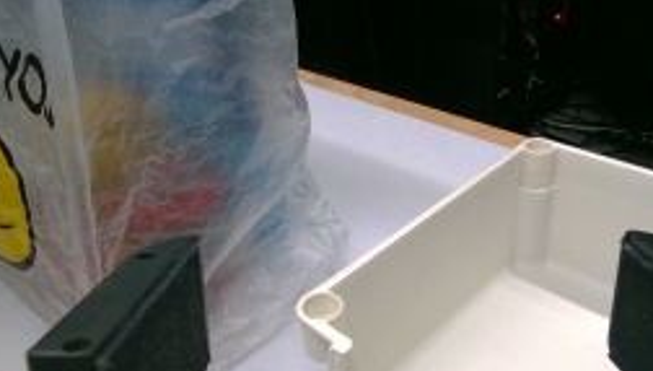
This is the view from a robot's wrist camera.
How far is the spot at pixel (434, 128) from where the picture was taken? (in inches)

21.2 in

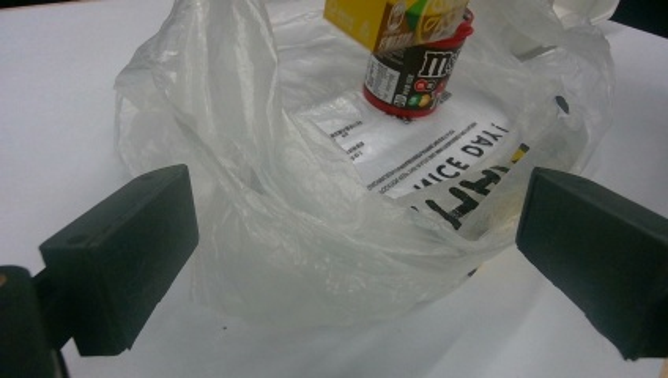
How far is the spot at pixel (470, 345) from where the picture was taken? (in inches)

6.0 in

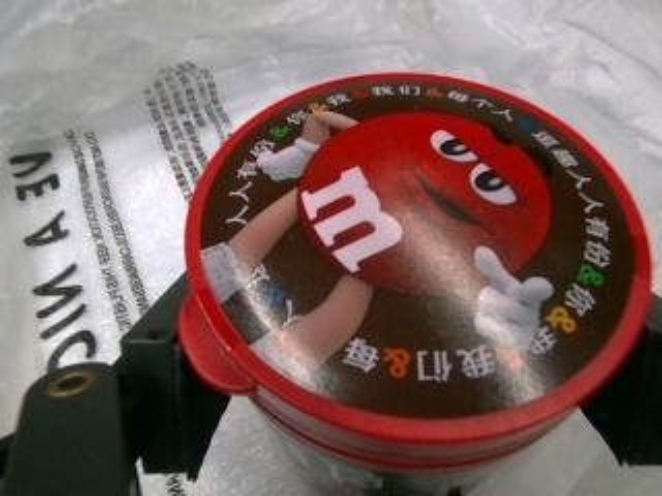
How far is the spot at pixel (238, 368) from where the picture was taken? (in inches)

2.3 in

